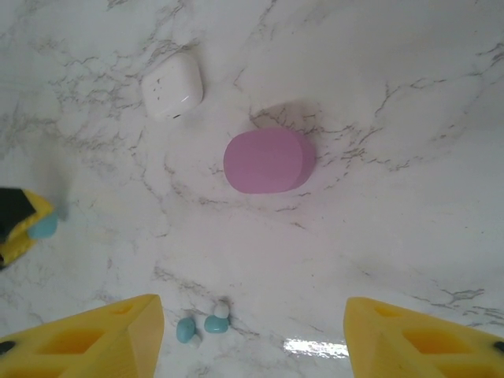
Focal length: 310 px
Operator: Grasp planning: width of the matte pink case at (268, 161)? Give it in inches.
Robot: 1.6
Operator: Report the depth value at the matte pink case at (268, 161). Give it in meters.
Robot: 0.188
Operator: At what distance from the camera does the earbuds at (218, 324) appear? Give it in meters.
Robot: 0.245
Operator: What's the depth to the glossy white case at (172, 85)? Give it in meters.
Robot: 0.238
